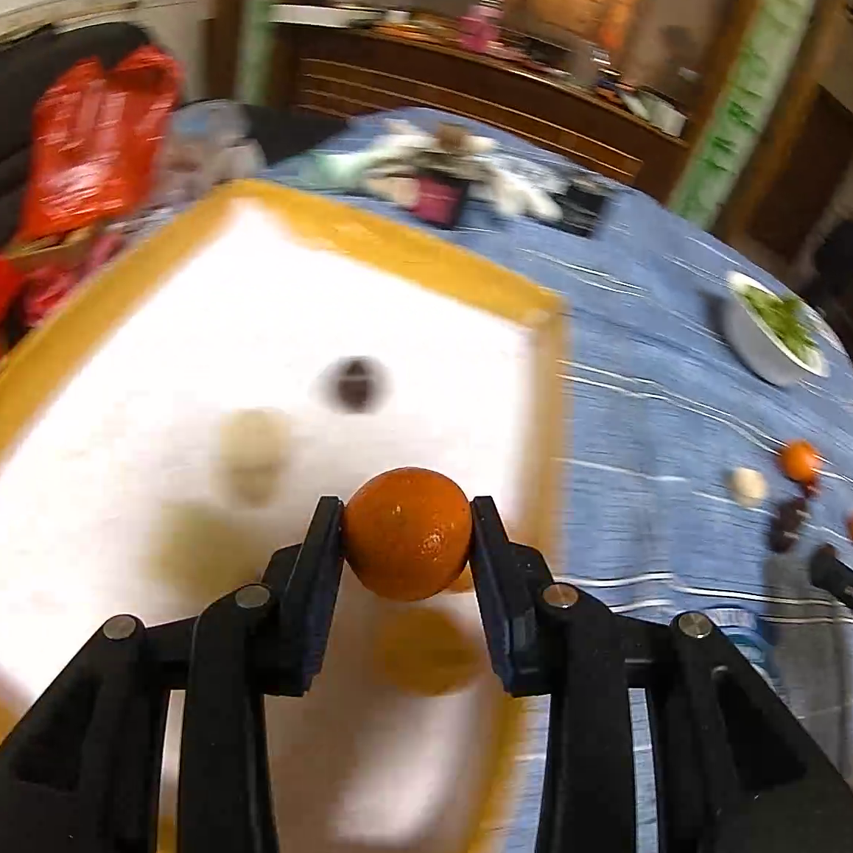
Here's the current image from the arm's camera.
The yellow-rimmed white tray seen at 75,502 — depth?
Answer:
The yellow-rimmed white tray seen at 75,502 sits about 14.8 centimetres away.
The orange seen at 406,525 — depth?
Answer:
The orange seen at 406,525 sits about 9.8 centimetres away.
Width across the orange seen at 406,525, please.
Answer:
roughly 3.0 centimetres
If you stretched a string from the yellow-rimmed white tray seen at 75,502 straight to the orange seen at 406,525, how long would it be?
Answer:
It comes to 14.8 centimetres.
